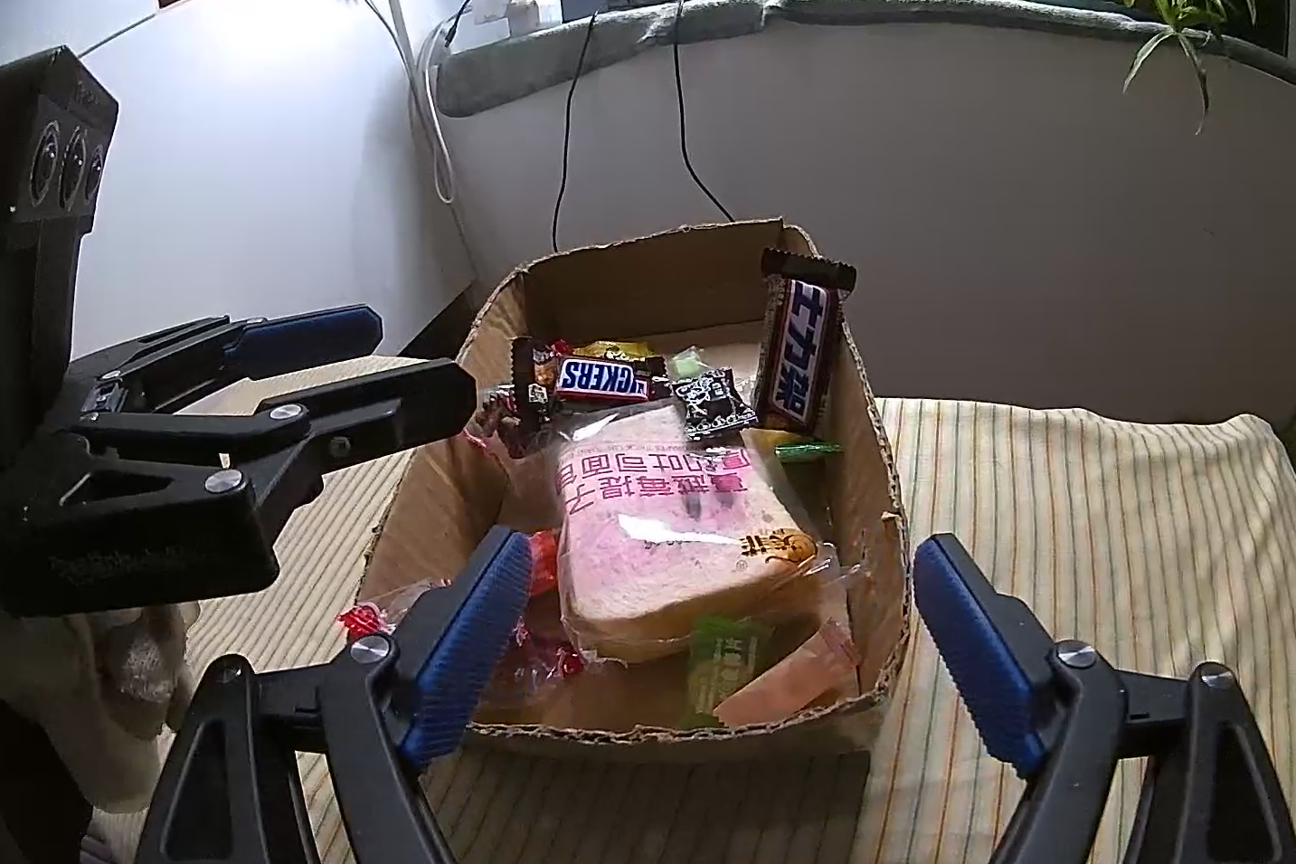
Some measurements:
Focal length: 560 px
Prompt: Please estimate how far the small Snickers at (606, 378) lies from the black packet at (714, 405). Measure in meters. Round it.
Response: Taking depth into account, the small Snickers and the black packet are 0.05 m apart.

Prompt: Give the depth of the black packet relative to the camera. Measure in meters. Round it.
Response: The distance from the camera to the black packet is 0.22 m.

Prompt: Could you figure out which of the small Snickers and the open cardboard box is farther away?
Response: Between the open cardboard box and the small Snickers, the one that lies farther from the camera is the small Snickers.

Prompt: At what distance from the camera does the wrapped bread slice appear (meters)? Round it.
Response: Measured from the camera, the wrapped bread slice is 0.18 m away.

